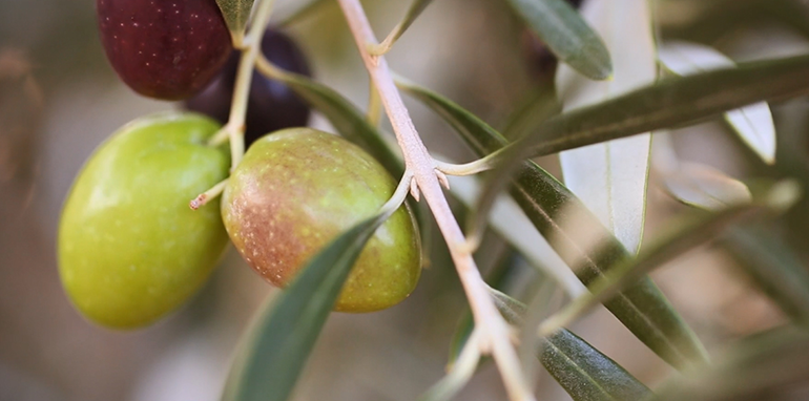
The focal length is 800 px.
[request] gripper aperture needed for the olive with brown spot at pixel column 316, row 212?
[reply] 0.7 inches
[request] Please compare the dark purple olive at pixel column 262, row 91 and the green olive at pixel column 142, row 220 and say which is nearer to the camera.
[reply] the green olive
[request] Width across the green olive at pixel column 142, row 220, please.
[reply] 0.6 inches
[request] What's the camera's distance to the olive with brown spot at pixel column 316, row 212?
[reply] 2.7 inches
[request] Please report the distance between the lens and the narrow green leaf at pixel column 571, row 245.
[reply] 2.8 inches
